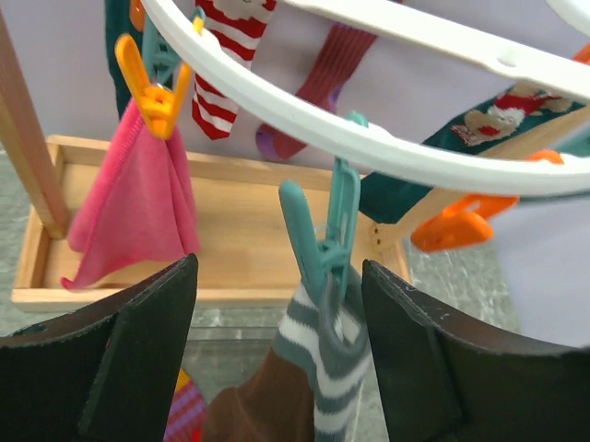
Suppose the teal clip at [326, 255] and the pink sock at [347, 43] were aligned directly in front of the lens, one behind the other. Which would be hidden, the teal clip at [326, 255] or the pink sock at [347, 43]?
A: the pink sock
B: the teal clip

A

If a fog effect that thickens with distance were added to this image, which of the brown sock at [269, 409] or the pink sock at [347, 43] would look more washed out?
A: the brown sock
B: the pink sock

B

